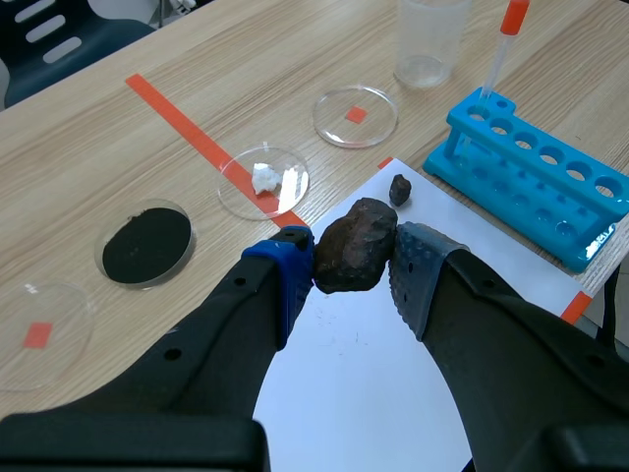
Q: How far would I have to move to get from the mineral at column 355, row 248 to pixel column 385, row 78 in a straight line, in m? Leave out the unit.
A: 0.372
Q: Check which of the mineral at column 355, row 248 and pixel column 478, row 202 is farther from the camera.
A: pixel column 478, row 202
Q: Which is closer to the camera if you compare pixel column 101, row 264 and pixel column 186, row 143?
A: pixel column 101, row 264
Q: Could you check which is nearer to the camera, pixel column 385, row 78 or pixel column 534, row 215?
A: pixel column 534, row 215
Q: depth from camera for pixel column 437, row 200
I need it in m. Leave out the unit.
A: 0.354
